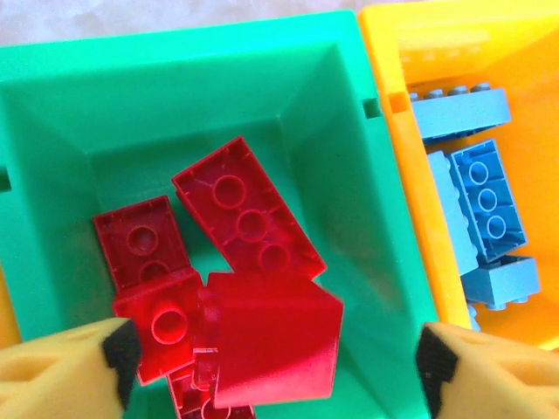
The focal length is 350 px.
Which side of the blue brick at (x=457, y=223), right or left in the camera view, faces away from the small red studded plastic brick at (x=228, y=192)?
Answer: right
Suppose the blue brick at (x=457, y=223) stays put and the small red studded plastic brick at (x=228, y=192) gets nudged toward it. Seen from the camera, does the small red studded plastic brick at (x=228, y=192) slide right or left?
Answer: right
